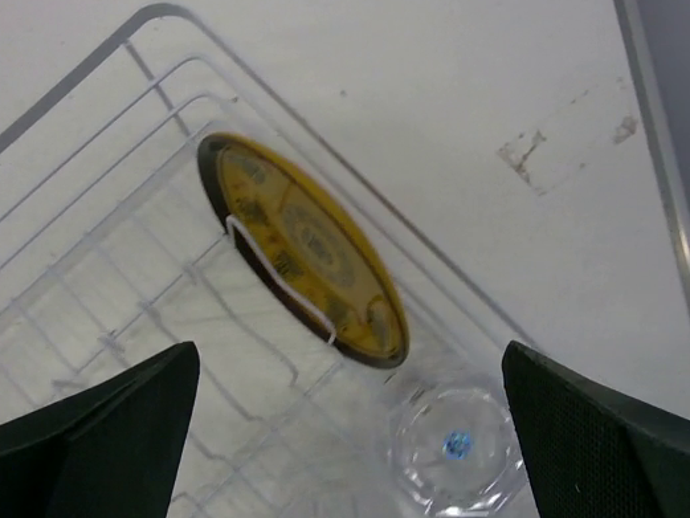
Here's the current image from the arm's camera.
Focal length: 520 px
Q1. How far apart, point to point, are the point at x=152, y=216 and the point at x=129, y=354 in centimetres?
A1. 9.2 cm.

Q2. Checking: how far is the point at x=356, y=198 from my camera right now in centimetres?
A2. 35.5 cm.

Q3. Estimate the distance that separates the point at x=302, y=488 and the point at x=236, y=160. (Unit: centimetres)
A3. 20.3 cm.

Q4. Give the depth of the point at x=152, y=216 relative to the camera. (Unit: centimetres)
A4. 35.0 cm.

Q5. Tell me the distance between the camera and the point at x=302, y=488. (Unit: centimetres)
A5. 32.1 cm.

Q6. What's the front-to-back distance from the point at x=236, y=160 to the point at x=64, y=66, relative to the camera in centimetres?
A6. 10.1 cm.

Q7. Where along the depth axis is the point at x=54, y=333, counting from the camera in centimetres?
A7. 33.7 cm.

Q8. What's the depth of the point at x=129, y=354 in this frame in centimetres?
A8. 33.5 cm.

